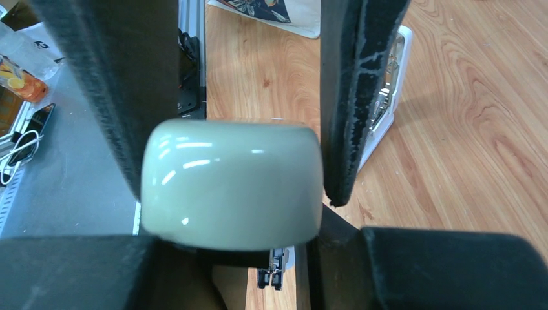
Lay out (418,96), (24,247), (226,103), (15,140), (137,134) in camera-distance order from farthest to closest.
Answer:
1. (15,140)
2. (226,103)
3. (418,96)
4. (137,134)
5. (24,247)

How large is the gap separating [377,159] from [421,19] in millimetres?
235

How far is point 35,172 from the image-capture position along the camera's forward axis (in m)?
0.598

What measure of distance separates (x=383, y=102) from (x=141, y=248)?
0.330m

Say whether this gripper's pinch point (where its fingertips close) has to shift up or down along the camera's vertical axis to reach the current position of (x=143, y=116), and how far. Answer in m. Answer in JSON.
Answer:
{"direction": "up", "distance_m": 0.027}

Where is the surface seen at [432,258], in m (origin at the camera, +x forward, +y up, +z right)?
(0.032, -0.012, 0.019)

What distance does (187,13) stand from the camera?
2.184 ft

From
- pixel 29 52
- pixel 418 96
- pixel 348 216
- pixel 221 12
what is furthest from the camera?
pixel 29 52

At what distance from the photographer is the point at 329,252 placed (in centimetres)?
4.7

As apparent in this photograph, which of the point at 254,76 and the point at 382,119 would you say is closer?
the point at 382,119

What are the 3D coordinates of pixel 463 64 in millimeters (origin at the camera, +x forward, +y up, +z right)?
(348, 113, 243)

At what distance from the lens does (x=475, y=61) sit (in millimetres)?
344

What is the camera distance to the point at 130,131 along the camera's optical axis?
0.202 feet

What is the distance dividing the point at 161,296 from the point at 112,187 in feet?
1.690

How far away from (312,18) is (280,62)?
8.7 centimetres

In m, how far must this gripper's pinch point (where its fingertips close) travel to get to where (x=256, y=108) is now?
0.310

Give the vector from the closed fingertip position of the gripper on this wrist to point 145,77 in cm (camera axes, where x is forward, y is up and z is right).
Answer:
(-8.2, 3.6, -2.5)

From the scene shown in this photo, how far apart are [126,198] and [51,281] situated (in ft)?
1.578

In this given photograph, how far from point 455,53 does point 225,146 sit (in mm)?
413

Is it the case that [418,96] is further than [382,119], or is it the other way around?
[418,96]

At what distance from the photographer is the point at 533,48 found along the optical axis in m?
0.325

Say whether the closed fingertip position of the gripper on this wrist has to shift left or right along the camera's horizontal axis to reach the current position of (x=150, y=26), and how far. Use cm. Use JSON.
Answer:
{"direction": "left", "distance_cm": 2.5}

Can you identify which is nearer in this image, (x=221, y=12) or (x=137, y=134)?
(x=137, y=134)

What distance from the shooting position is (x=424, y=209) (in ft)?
0.956

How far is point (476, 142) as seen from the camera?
0.990 ft

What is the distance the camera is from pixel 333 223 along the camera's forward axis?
87 mm

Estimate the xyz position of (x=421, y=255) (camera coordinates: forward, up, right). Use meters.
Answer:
(0.032, -0.012, 0.017)
